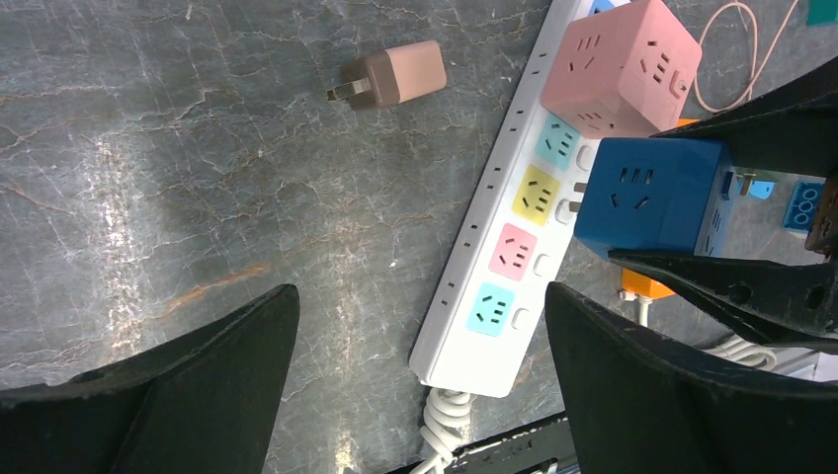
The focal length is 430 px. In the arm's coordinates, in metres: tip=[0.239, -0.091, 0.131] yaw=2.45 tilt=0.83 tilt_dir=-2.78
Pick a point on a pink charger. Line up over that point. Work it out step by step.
Pink charger: pixel (621, 78)
Where the gripper would land: (324, 236)
Error right in the image ≈ 0.139 m
Error up in the image ≈ 0.086 m
Image right, in the arm's axes = (cos(yaw), sin(yaw)) = (cos(2.45), sin(2.45)) = (-0.770, 0.638)
Image up, in the arm's axes = (-sin(yaw), cos(yaw)) = (-0.638, -0.770)
Move = error right × image right + error up × image up = 0.139 × (-0.770, 0.638) + 0.086 × (-0.638, -0.770) = (-0.162, 0.022) m
Target = tip + move = (0.239, -0.091) + (-0.162, 0.022) = (0.077, -0.069) m
Length of the move = √((-0.162)² + 0.022²) = 0.163 m
Lined up before moving (within 0.02 m)? 0.163 ≥ 0.02, so no
